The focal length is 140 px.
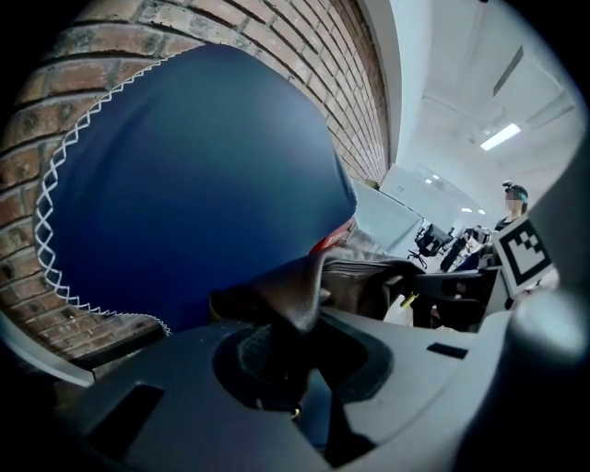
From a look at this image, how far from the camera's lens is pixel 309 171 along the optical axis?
230 mm

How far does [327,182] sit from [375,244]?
89.3 centimetres

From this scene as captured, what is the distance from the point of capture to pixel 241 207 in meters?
0.161

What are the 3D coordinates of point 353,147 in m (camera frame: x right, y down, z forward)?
(0.358, -0.567, 0.750)

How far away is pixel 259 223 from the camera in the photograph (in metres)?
0.197

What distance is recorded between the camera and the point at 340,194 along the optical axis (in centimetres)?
31.1

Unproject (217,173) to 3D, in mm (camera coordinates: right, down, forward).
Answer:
(-79, -62, 119)

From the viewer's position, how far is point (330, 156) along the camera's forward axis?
0.266 m

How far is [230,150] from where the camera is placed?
11.9cm

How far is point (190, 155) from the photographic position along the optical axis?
9.2 cm

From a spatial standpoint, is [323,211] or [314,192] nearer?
[314,192]

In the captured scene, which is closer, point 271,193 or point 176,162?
point 176,162

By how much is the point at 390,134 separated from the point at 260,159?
1817 mm

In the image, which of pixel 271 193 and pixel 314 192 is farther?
pixel 314 192

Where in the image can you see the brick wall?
(341, 55)

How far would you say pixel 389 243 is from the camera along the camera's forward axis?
910 millimetres

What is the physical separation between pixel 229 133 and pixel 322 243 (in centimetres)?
57.9

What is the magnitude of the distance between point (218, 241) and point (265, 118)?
163mm
